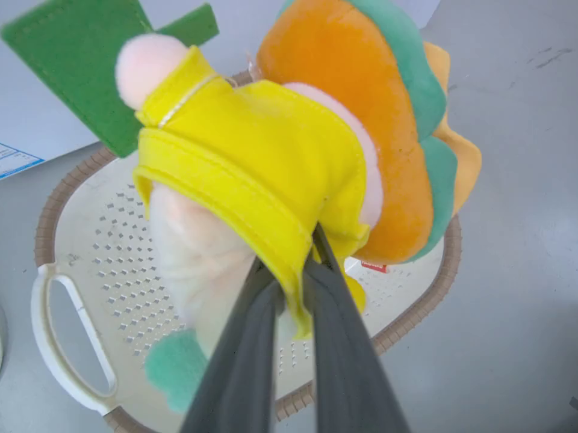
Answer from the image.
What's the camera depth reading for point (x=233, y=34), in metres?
0.283 meters
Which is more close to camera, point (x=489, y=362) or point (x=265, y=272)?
point (x=265, y=272)
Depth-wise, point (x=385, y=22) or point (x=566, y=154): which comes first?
point (x=385, y=22)
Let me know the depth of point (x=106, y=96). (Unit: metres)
0.105 meters
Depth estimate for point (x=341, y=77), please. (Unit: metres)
0.117 meters
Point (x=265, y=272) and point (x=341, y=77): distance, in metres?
0.085 meters
